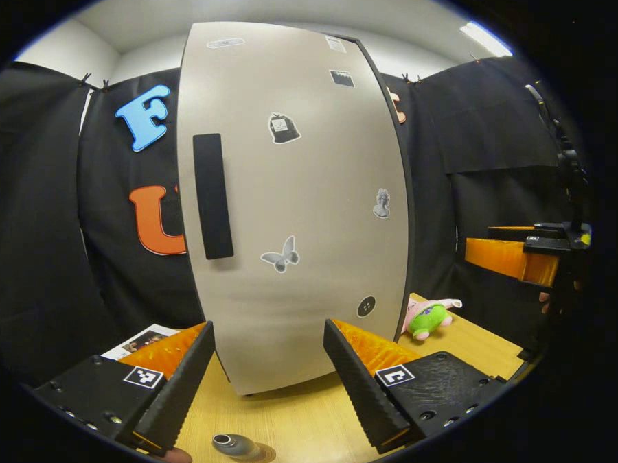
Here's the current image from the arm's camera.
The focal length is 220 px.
If I'm looking through this camera, how far away is the spot at (x=102, y=239)? I need it in cm. Leave out the unit. Answer: 56.5
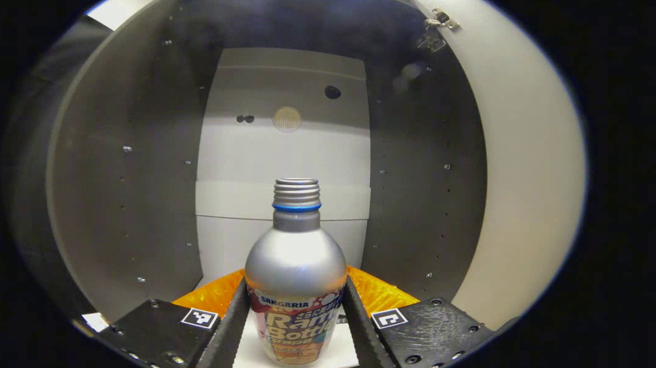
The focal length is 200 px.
If I'm looking through this camera, how far away is the spot at (x=135, y=136)? I need it in cm. Leave out the unit. Answer: 12.0
